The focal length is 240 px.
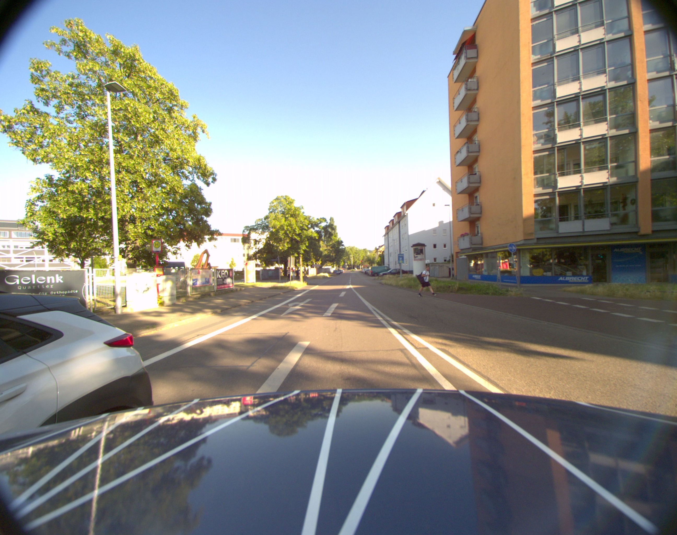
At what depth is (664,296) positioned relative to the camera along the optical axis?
392 inches

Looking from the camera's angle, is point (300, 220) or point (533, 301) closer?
point (533, 301)

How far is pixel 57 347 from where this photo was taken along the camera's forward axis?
5.06 ft

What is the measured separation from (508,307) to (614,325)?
3031 millimetres

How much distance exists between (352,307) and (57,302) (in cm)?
1002

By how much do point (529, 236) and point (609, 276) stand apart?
17.6 ft

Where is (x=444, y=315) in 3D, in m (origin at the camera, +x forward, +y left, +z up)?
(8.63, -3.80, -1.63)

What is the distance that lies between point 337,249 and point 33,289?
58969 millimetres

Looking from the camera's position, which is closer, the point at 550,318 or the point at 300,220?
the point at 550,318

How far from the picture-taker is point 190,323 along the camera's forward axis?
832 cm

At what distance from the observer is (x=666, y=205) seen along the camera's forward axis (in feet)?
45.3

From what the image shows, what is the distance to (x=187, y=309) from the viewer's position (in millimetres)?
11004

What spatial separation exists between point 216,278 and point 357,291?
9.87 meters

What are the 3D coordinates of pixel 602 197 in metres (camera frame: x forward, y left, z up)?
(14.88, -16.46, 4.56)

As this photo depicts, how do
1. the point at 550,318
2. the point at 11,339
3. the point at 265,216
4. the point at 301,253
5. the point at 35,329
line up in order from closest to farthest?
the point at 11,339
the point at 35,329
the point at 550,318
the point at 301,253
the point at 265,216

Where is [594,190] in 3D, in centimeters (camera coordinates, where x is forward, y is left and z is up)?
(1399, -1501, 468)

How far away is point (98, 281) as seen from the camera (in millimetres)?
8705

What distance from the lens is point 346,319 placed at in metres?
8.13

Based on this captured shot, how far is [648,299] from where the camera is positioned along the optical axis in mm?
10012

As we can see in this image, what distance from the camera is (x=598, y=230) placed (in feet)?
45.4

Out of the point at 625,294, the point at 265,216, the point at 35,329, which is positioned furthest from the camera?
the point at 265,216

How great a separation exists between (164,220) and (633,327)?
20830mm

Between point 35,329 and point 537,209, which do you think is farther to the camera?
point 537,209
